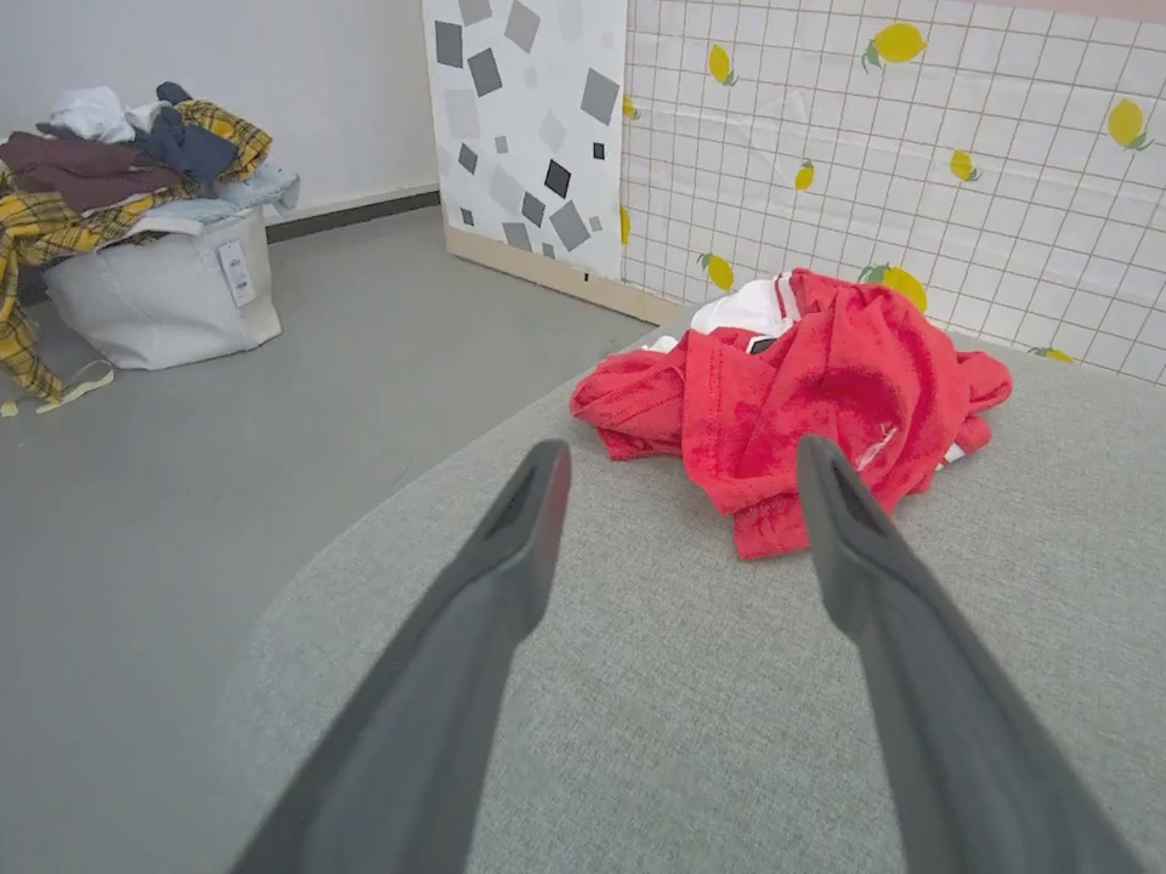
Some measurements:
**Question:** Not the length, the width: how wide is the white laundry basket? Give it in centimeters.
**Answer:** 23.7 centimetres

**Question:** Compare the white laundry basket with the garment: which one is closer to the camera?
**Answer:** the garment

